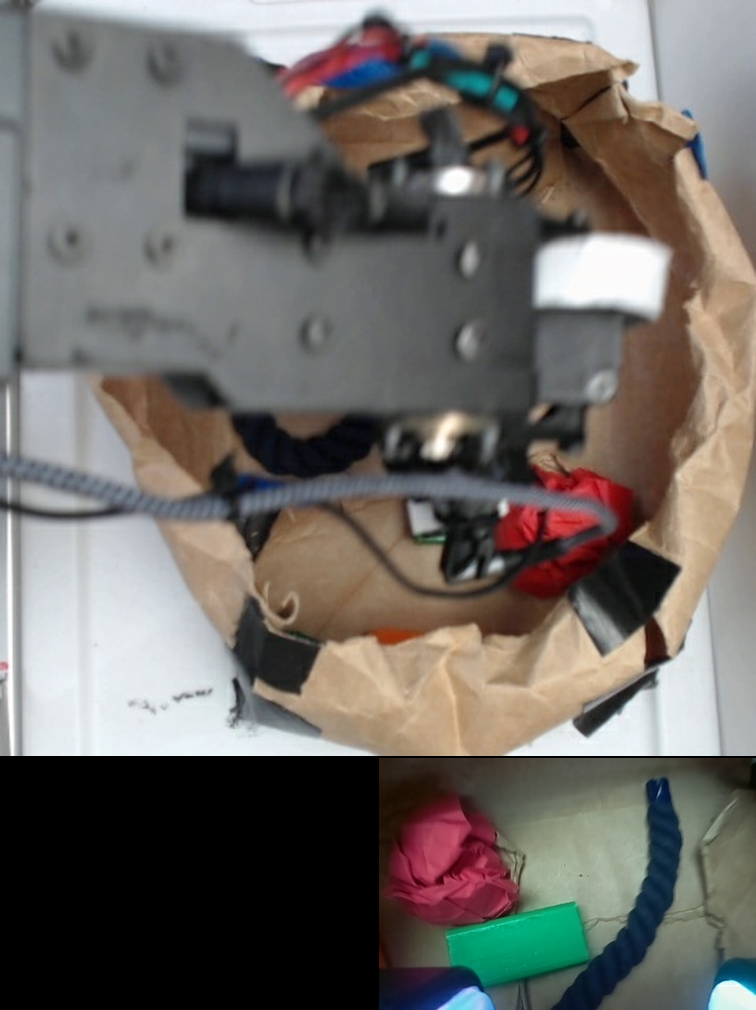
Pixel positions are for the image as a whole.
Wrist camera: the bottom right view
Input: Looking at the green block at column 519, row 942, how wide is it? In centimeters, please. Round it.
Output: about 3cm
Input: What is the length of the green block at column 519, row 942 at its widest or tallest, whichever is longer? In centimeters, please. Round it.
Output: about 6cm
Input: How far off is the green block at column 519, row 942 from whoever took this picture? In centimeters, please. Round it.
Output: about 14cm
